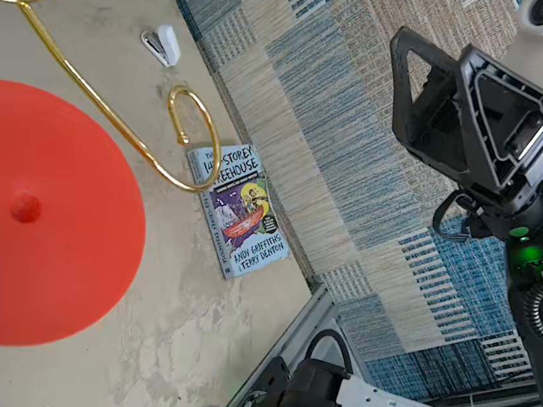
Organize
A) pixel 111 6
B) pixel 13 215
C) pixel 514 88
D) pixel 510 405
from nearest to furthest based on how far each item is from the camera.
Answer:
pixel 13 215
pixel 514 88
pixel 111 6
pixel 510 405

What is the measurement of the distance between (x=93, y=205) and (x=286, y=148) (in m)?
0.699

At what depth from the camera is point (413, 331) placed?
81.7 centimetres

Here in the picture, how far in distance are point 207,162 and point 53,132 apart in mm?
550

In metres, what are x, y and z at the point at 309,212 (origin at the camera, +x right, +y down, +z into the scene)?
(0.079, 0.014, 0.856)

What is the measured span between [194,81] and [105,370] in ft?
1.508

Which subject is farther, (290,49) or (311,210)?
(311,210)

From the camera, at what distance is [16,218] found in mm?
142

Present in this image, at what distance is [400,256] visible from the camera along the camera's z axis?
2.575 ft

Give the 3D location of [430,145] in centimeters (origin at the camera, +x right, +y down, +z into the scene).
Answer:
(11.5, -4.0, 30.3)

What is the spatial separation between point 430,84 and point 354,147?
0.470 m

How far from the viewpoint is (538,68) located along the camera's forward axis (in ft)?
0.918

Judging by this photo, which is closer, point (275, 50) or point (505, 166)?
point (505, 166)

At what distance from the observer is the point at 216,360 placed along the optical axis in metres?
0.618

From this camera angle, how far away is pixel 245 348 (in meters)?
0.665

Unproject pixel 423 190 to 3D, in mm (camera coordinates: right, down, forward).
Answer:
(264, -22, 727)

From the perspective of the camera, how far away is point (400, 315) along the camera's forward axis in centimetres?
82.1

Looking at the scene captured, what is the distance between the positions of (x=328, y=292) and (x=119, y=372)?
465mm

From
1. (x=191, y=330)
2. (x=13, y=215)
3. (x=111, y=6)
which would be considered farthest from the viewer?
(x=111, y=6)

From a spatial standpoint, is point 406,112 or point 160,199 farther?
point 160,199

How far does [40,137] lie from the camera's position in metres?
0.151

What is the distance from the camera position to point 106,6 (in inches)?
26.65

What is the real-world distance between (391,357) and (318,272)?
0.214m
